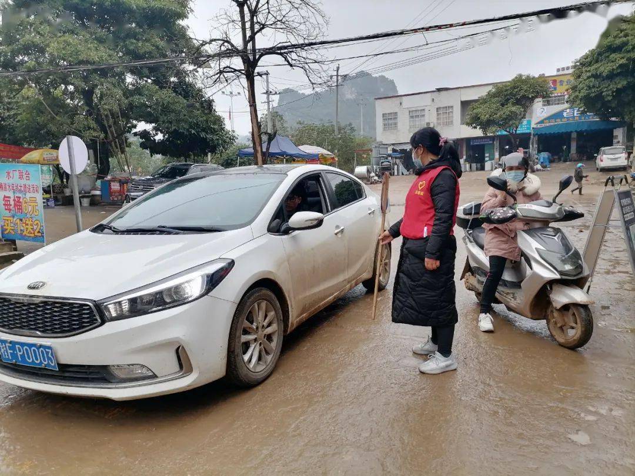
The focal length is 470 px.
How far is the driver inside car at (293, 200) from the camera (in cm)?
402.3
